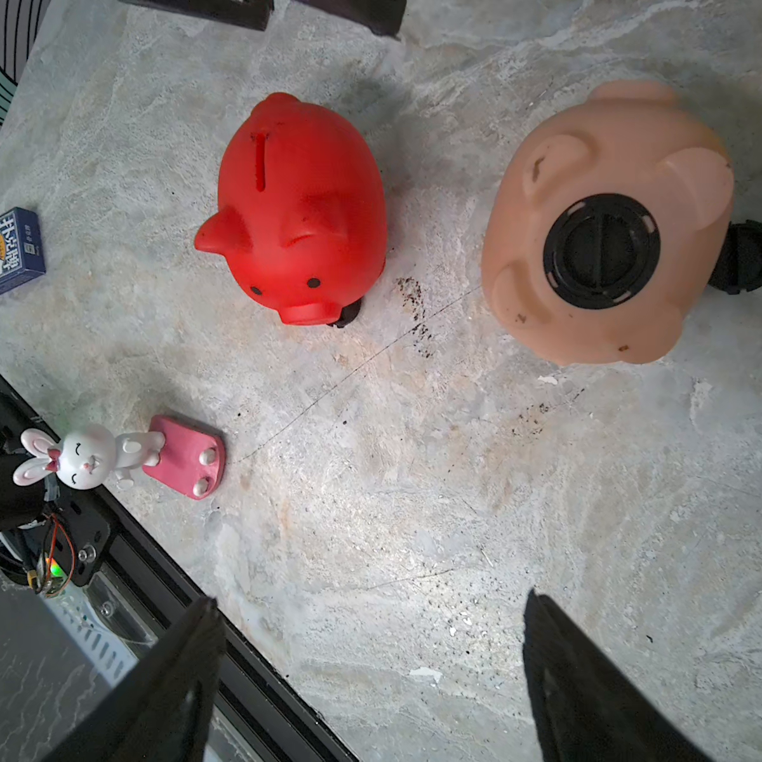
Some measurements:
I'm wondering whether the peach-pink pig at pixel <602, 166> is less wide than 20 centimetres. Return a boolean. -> True
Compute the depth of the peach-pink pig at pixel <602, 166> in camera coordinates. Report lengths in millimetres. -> 173 millimetres.
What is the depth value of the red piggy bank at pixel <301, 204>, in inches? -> 8.8 inches.
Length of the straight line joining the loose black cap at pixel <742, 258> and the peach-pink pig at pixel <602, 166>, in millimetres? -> 132 millimetres.
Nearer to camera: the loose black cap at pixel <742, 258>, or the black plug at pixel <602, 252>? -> The black plug.
